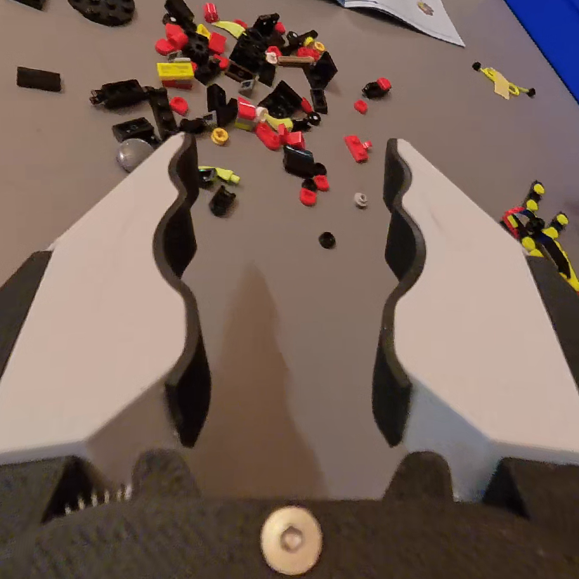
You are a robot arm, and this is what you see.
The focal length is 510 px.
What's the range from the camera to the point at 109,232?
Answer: approx. 0.097 m
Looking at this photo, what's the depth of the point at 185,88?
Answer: approx. 0.237 m
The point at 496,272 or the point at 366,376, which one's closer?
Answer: the point at 496,272
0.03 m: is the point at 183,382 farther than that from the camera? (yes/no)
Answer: yes
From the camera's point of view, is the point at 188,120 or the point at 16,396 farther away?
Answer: the point at 188,120
